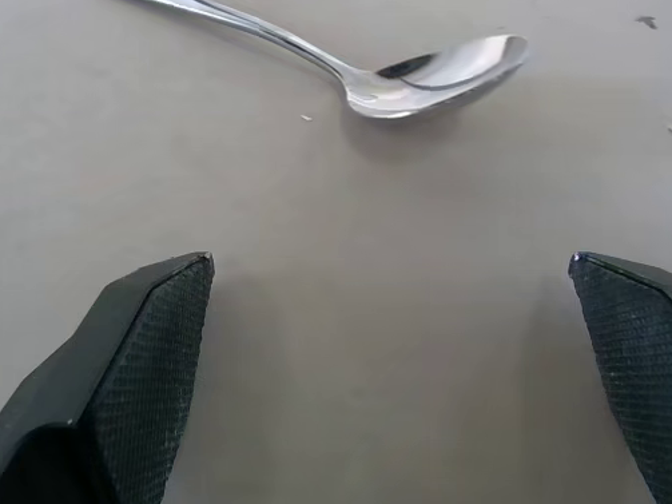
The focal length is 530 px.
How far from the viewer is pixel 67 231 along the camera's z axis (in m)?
0.113

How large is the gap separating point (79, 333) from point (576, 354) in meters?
0.084

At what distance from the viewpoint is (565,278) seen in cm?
10.7

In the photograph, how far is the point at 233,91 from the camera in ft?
0.455

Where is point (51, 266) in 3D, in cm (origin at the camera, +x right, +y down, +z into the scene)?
(-5.8, 0.3, 10.8)

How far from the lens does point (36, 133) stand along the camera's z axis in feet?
0.420

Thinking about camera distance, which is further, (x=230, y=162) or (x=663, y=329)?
(x=230, y=162)

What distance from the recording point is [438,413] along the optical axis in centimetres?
9.2

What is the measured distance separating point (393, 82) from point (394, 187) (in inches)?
1.05

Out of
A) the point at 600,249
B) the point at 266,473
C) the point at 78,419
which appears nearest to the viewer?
the point at 78,419

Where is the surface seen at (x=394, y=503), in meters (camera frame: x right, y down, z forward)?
(0.009, 0.040, 0.084)

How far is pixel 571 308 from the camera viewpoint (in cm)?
10.4

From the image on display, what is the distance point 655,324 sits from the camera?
0.075m

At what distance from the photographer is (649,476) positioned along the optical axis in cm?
7.6

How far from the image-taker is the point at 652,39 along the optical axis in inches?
6.29

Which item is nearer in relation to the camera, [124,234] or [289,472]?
[289,472]

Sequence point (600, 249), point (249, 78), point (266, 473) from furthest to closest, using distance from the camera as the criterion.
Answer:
point (249, 78), point (600, 249), point (266, 473)

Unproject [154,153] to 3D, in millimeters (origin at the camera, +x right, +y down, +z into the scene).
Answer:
(-43, -24, 126)

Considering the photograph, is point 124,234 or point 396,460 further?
point 124,234

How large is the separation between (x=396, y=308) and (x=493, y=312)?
19mm

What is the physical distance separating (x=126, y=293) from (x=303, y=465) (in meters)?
0.040

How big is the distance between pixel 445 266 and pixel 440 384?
2.5cm

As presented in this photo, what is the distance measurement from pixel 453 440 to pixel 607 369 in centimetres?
2.9
